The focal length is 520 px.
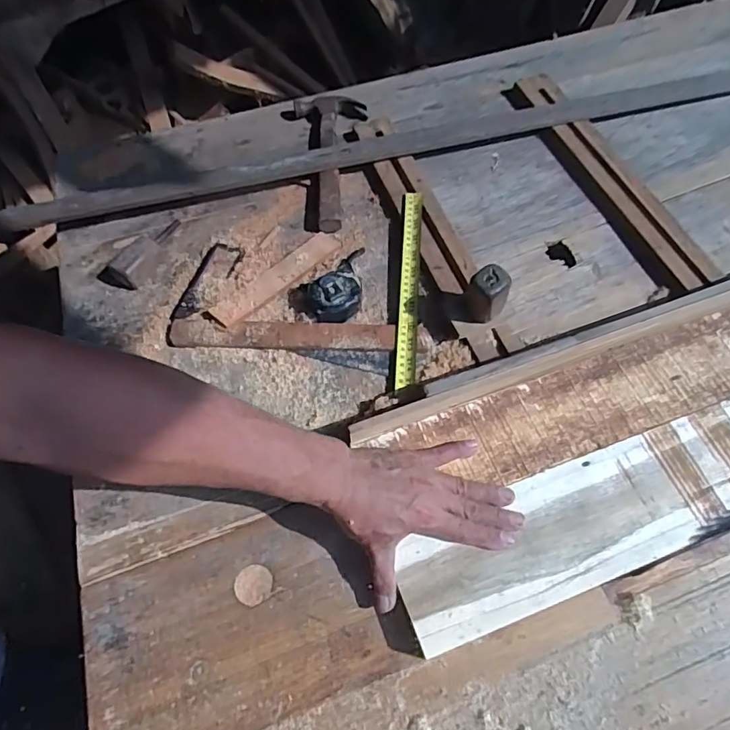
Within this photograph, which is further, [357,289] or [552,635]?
[357,289]

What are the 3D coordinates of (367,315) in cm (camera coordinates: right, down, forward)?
(0.4, -6.1, 63.2)

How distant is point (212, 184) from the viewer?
2.363 feet

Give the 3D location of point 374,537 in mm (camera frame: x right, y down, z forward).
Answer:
(8, 146, 437)

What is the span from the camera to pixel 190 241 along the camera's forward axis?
2.340 feet

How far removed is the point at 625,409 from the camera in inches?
20.58

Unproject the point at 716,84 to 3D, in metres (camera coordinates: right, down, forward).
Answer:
(0.573, -0.457, 0.814)

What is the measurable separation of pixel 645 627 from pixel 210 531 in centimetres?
41.6

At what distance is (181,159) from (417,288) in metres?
0.455

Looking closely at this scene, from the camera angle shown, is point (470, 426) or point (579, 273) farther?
point (579, 273)

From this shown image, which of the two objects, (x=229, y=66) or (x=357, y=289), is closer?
(x=357, y=289)

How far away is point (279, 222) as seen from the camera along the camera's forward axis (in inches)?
28.16

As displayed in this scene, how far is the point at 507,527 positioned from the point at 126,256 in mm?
547

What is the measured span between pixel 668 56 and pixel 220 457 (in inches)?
38.92

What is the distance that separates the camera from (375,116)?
0.800 m

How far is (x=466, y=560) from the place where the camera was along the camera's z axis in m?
0.459

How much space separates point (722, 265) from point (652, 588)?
1.425 ft

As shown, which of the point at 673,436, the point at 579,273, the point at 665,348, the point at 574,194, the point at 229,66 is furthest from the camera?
the point at 229,66

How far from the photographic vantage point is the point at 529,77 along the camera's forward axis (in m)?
0.843

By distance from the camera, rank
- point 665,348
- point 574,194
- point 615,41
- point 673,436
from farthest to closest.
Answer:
point 615,41
point 574,194
point 665,348
point 673,436

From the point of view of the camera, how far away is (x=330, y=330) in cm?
61.1

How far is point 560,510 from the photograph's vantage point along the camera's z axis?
0.476 m

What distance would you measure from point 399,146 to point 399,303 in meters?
0.275
